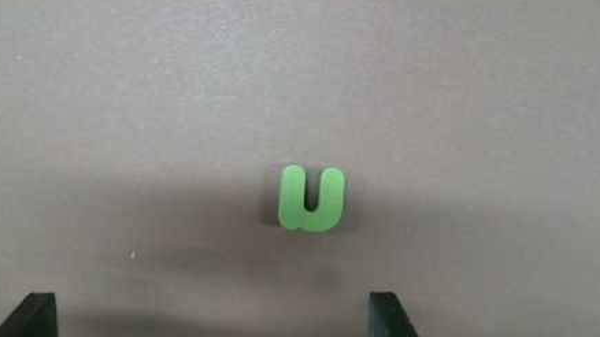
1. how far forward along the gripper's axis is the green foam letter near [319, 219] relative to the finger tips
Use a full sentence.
In the pointing direction, the distance still to close between the jaws and the green foam letter near [319, 219] is 3.4 centimeters.
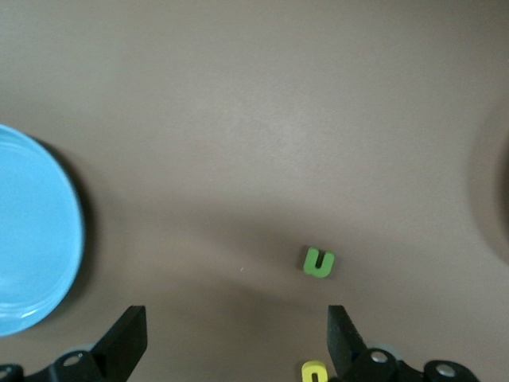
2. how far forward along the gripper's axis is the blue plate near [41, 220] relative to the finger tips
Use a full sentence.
In the pointing direction, the distance still to close between the jaws and the blue plate near [41, 220] is 13.2 centimeters.
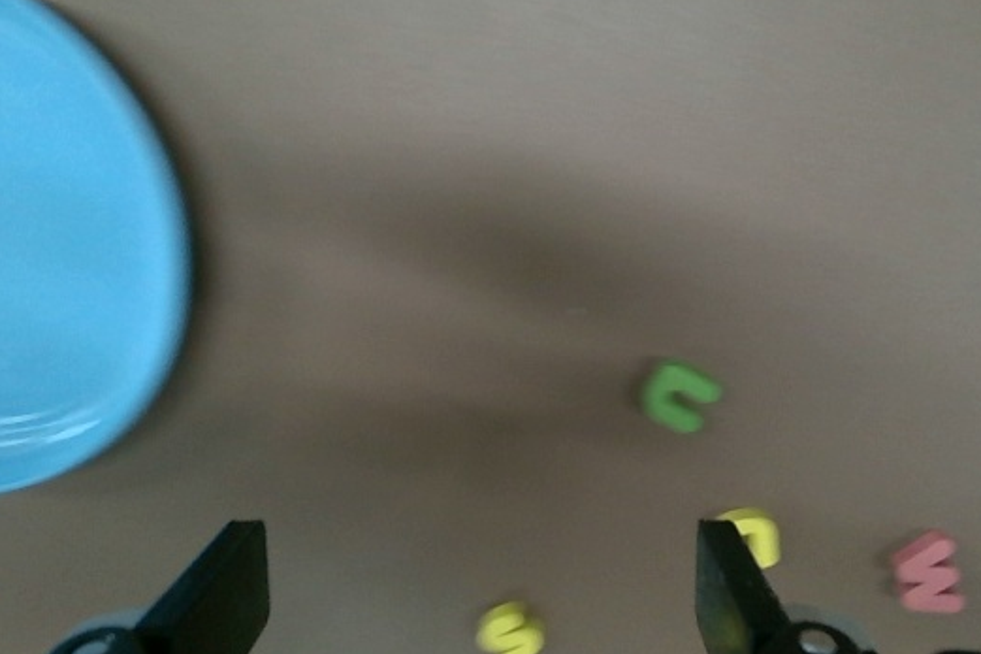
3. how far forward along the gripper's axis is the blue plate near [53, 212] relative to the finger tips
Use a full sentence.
In the pointing direction, the distance still to close between the jaws and the blue plate near [53, 212] is 11.3 centimeters.
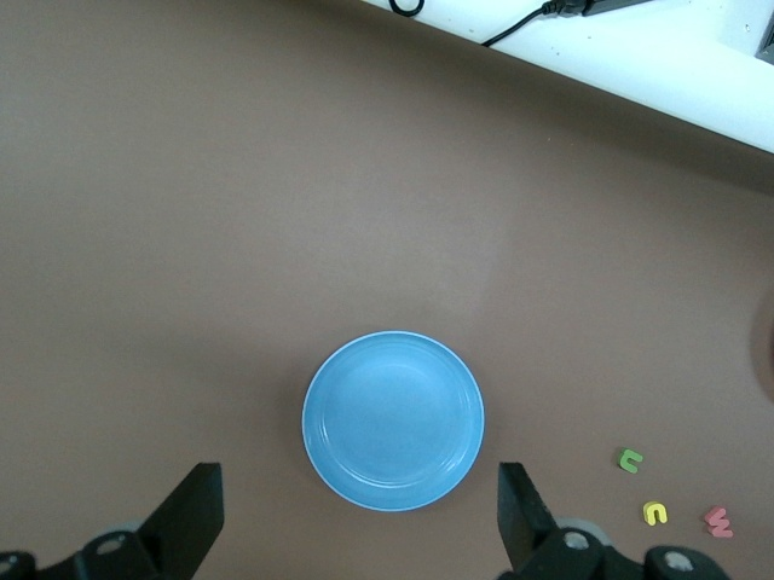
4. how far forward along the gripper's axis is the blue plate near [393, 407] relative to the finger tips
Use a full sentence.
In the pointing direction, the distance still to close between the jaws and the blue plate near [393, 407] is 35.6 centimeters.
